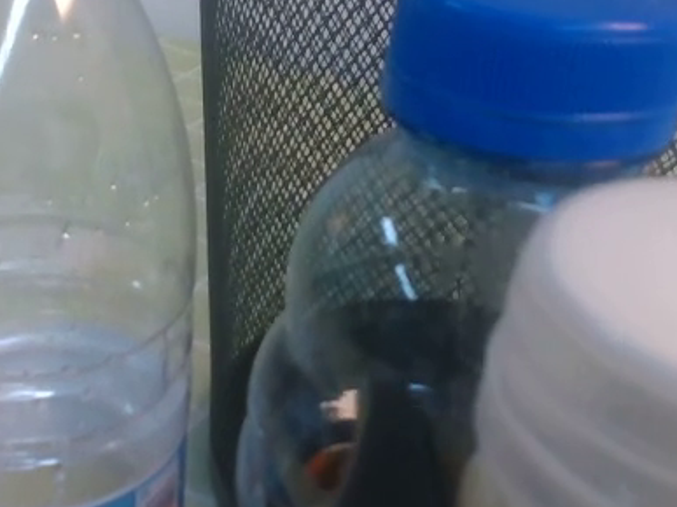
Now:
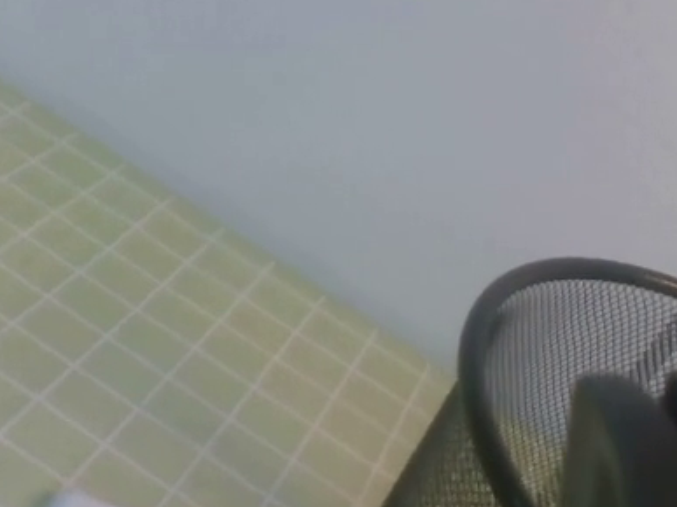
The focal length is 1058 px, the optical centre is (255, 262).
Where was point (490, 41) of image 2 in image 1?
out of view
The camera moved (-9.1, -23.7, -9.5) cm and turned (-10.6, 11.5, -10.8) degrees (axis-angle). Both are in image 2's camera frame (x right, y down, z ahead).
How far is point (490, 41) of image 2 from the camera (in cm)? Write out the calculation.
In image 1: out of view, so can't triangulate
Depth by eye ≈ 63.6 cm
